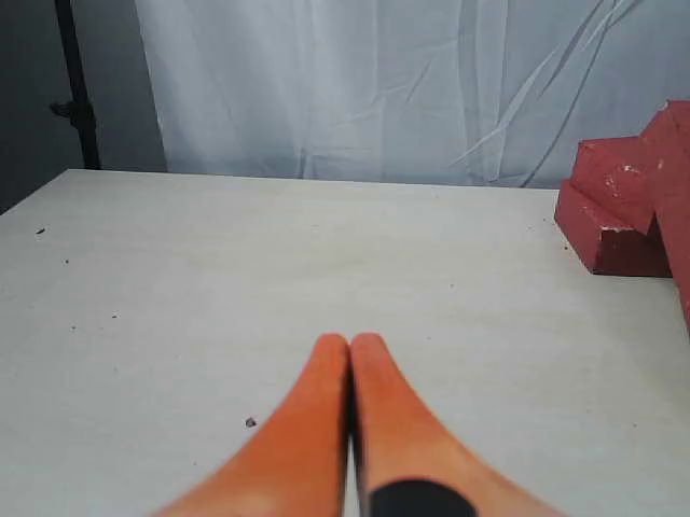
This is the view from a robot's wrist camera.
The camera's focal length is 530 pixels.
The distance from the camera to the dark stand pole seen at column 77, row 87 is 0.731 metres.
Straight-line distance, the dark stand pole seen at column 77, row 87 to the point at column 289, row 211: 0.367 metres.
Between the point at column 481, row 419 and the point at column 385, row 134, the one that lies farther from the camera is the point at column 385, row 134.
